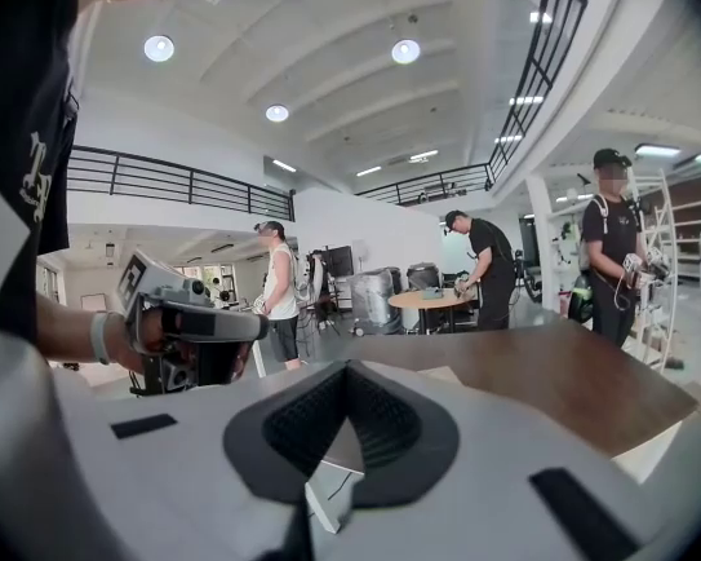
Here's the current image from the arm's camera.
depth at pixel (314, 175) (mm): 6705
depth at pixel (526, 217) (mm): 5149
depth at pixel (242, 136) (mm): 4058
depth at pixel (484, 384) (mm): 526
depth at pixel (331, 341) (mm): 3152
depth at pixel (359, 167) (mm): 7654
